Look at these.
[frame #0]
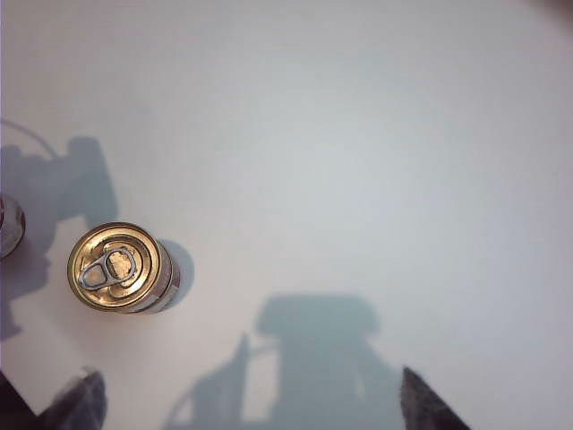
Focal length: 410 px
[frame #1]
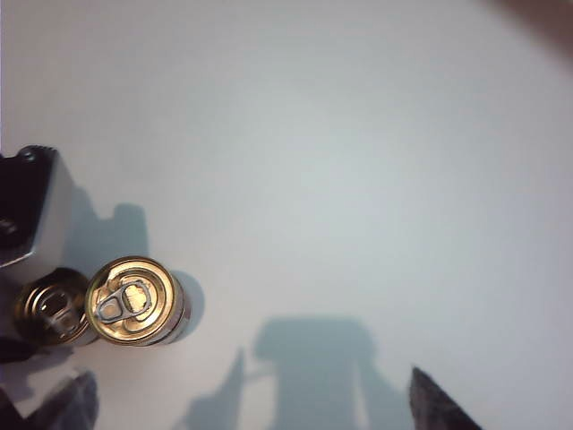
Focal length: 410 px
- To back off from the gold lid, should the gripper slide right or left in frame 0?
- Right.
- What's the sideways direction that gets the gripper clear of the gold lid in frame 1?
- Right.
